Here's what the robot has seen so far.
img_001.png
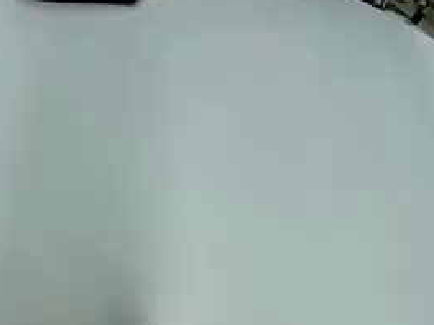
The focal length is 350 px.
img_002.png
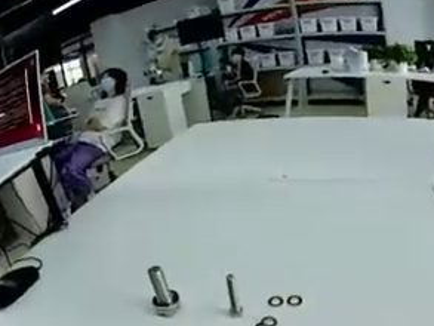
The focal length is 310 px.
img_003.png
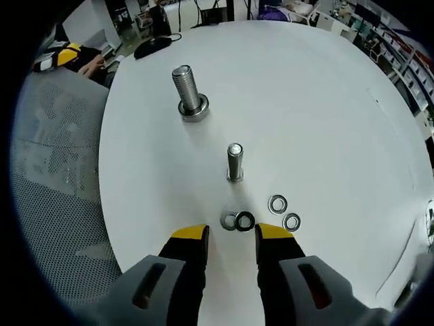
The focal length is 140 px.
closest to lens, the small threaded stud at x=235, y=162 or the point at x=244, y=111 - the small threaded stud at x=235, y=162
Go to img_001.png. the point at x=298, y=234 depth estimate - 21.7 centimetres
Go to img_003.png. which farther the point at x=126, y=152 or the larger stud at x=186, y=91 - the point at x=126, y=152
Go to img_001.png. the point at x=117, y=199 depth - 19.0 centimetres
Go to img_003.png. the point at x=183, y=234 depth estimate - 8.7 centimetres
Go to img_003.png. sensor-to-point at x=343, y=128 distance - 15.4 centimetres
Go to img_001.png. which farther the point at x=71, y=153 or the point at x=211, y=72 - the point at x=211, y=72
